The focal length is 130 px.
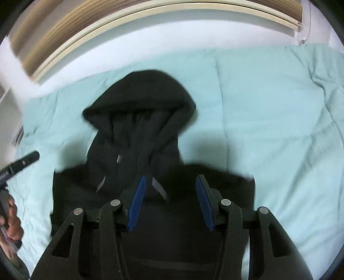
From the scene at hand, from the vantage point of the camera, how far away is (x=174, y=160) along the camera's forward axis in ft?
0.921

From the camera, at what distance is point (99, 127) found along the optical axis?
0.318 meters

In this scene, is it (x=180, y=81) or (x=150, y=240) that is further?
(x=180, y=81)

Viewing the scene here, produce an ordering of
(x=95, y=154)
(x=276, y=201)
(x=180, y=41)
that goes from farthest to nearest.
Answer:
(x=180, y=41)
(x=95, y=154)
(x=276, y=201)

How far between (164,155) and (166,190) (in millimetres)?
76

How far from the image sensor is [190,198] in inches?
9.05

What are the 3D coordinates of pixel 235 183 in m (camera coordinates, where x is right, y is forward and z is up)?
(0.123, 0.232, -0.078)

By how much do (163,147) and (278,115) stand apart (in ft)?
0.978

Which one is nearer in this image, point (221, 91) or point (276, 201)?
point (276, 201)

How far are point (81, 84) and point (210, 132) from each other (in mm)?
567

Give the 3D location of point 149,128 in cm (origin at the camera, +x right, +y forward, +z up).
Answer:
(-5.3, 29.1, 3.4)

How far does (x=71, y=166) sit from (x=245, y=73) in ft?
1.920

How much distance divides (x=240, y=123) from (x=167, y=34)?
39.3cm

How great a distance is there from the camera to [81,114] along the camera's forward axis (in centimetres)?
39.1

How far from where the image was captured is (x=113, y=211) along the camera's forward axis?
0.214ft

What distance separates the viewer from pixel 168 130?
0.899ft

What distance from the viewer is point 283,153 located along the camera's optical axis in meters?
0.224

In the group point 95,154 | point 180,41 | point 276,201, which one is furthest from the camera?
point 180,41

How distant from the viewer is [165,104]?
26.5cm

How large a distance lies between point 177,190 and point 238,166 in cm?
13.5

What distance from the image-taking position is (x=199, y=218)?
0.207 m

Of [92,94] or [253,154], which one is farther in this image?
[92,94]

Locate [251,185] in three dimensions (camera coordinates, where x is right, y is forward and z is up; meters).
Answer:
(0.155, 0.219, -0.081)
